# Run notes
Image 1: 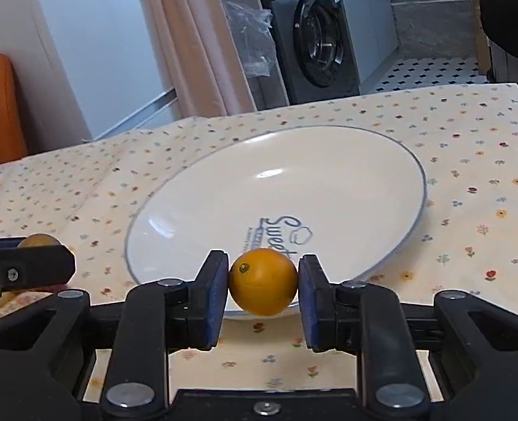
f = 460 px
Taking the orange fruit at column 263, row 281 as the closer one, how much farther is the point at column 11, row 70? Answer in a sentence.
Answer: With the orange fruit at column 263, row 281 set to zero depth, the point at column 11, row 70 sits at 96.4 centimetres.
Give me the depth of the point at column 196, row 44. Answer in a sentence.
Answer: The distance from the camera to the point at column 196, row 44 is 126.0 centimetres.
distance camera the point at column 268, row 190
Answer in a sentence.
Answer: The depth of the point at column 268, row 190 is 36.8 centimetres.
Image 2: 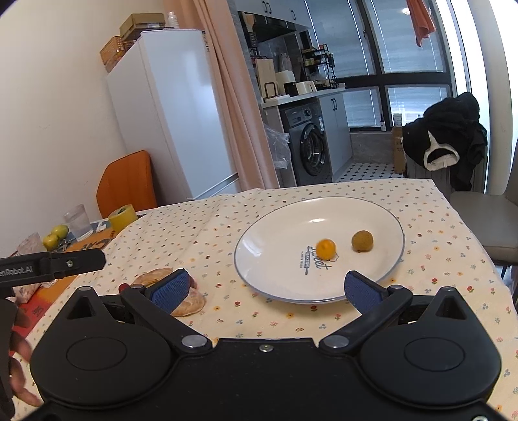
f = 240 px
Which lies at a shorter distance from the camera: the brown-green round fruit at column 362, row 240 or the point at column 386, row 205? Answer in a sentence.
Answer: Between the brown-green round fruit at column 362, row 240 and the point at column 386, row 205, the one more in the foreground is the brown-green round fruit at column 362, row 240.
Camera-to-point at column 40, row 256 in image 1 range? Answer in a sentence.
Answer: The depth of the point at column 40, row 256 in image 1 is 17.8 centimetres.
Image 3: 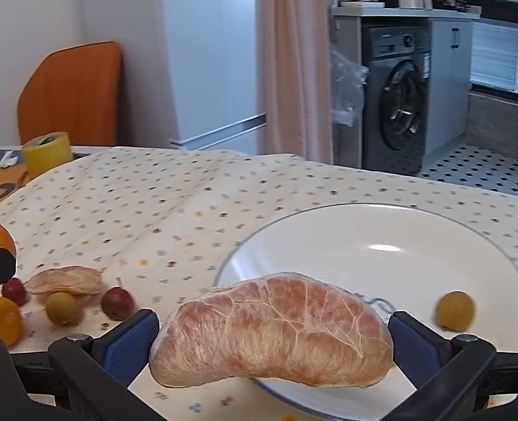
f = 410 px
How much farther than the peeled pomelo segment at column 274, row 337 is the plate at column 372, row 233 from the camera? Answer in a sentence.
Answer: Measured from the camera, the plate at column 372, row 233 sits behind the peeled pomelo segment at column 274, row 337 by 19.1 centimetres.
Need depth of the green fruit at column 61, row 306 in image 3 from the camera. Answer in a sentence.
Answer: The z-distance from the camera to the green fruit at column 61, row 306 in image 3 is 27.4 centimetres.
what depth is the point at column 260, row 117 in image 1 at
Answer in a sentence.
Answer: The z-distance from the camera to the point at column 260, row 117 in image 1 is 53.0 centimetres.
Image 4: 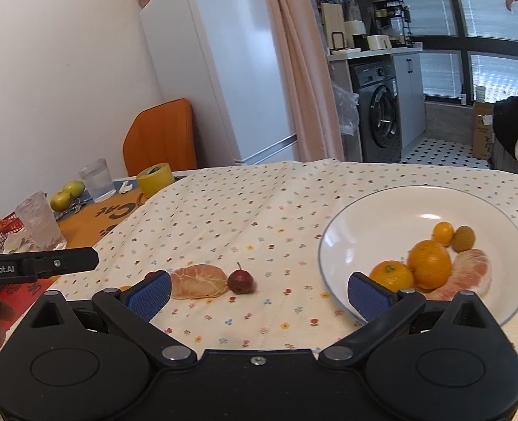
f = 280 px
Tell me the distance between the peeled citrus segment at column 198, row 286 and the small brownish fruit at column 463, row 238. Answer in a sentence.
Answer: The 3D distance between the peeled citrus segment at column 198, row 286 and the small brownish fruit at column 463, row 238 comes to 27.6 centimetres.
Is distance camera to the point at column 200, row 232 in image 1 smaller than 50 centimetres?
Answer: yes
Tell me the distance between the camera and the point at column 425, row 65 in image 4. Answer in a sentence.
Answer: The point at column 425, row 65 in image 4 appears at a camera distance of 202.1 centimetres.
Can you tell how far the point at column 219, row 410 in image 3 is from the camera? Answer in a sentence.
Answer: Looking through the camera, the point at column 219, row 410 in image 3 is about 21.3 centimetres away.
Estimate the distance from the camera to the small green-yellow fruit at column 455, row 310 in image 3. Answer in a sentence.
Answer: In camera coordinates, the small green-yellow fruit at column 455, row 310 in image 3 has a depth of 23.4 centimetres.
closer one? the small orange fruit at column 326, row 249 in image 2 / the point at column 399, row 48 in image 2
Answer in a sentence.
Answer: When the small orange fruit at column 326, row 249 in image 2 and the point at column 399, row 48 in image 2 are compared by distance to the camera, the closer is the small orange fruit at column 326, row 249 in image 2.
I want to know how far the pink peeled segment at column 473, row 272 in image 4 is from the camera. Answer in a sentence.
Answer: The pink peeled segment at column 473, row 272 in image 4 appears at a camera distance of 17.8 centimetres.
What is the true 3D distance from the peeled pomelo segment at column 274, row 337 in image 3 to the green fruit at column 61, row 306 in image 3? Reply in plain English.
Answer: Straight-line distance, the peeled pomelo segment at column 274, row 337 in image 3 to the green fruit at column 61, row 306 in image 3: 21.6 centimetres.
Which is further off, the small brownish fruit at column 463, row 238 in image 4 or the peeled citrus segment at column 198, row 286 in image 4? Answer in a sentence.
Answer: Measured from the camera, the farther of the small brownish fruit at column 463, row 238 in image 4 and the peeled citrus segment at column 198, row 286 in image 4 is the peeled citrus segment.
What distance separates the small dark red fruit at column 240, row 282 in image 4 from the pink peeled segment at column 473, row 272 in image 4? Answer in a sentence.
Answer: A string stretched from the small dark red fruit at column 240, row 282 in image 4 to the pink peeled segment at column 473, row 272 in image 4 would measure 21.6 centimetres.
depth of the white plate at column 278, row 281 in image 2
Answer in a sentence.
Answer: The picture puts the white plate at column 278, row 281 in image 2 at a depth of 27.7 centimetres.
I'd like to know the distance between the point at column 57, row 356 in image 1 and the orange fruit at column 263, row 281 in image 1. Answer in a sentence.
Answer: The point at column 57, row 356 in image 1 and the orange fruit at column 263, row 281 in image 1 sit about 7.1 centimetres from each other.
